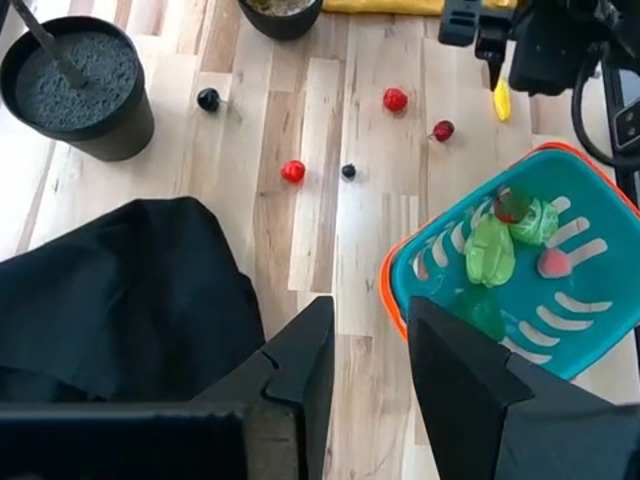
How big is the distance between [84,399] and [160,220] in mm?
175

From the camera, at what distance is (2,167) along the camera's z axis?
0.471 meters

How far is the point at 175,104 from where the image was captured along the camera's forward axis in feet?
1.623

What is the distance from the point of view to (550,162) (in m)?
0.383

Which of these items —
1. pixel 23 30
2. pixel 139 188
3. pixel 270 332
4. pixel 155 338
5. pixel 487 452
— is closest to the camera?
pixel 487 452

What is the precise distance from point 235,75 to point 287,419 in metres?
0.510

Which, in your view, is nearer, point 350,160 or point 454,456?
point 454,456

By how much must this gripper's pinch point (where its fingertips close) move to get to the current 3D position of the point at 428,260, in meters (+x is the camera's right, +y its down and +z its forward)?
(0.099, 0.002, 0.339)

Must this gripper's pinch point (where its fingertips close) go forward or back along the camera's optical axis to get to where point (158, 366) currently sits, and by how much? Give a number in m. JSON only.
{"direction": "forward", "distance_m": 0.281}

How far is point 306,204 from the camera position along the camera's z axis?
46.5 centimetres

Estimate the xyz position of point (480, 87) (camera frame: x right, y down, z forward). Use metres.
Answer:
(0.192, -0.182, 0.506)

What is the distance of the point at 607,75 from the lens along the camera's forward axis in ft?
1.683

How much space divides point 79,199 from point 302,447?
0.478 m

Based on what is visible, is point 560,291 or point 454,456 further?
point 560,291

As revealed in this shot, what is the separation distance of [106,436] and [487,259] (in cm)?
41.4

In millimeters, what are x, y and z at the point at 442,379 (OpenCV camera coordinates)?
(23, 26, 81)

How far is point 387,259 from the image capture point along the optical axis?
0.356m

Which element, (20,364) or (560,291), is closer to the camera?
(20,364)

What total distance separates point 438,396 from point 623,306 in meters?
0.370

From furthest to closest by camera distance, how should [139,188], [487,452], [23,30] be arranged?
[23,30], [139,188], [487,452]

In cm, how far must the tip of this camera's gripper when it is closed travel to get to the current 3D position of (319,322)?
2.6

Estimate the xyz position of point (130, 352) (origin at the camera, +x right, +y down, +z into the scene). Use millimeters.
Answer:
(-168, 100, 387)

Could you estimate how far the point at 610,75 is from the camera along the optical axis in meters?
0.513

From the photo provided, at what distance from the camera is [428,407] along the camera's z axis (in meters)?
0.088

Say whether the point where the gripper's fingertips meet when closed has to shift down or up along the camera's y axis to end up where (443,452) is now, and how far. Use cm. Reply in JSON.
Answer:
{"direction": "down", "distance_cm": 2.1}

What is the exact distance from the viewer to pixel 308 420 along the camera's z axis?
0.065 m

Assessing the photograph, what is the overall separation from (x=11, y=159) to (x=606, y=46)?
22.68 inches
